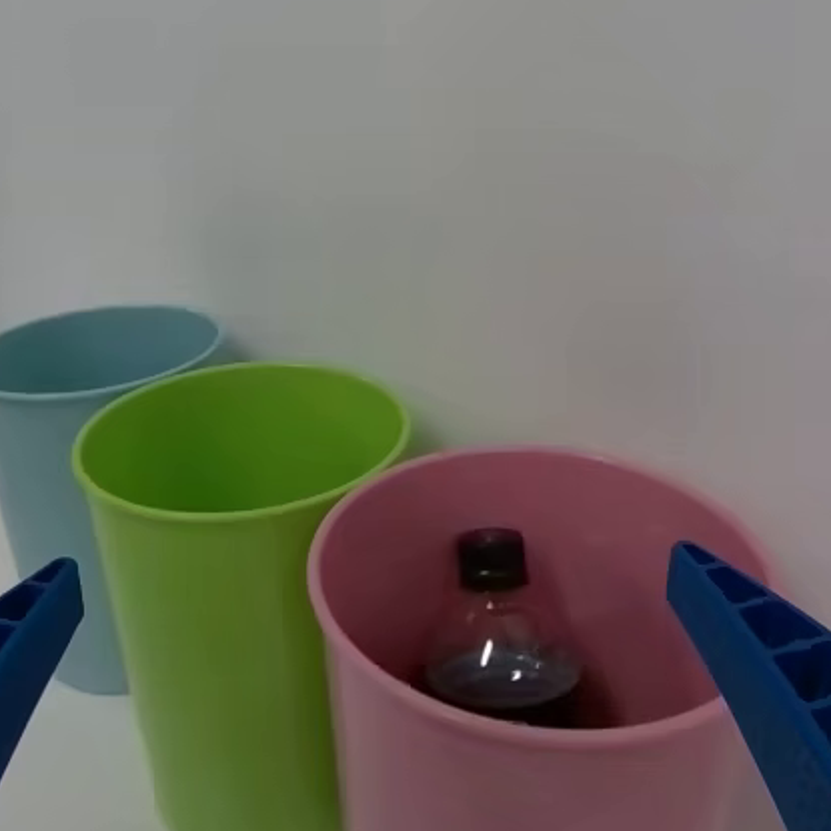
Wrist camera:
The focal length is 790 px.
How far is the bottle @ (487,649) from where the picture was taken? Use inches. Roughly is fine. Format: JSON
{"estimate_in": 13}
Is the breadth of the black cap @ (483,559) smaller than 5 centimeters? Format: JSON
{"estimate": true}
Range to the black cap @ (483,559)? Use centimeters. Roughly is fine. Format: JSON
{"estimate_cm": 35}
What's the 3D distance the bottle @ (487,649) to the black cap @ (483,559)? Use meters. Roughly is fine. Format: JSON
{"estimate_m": 0.04}
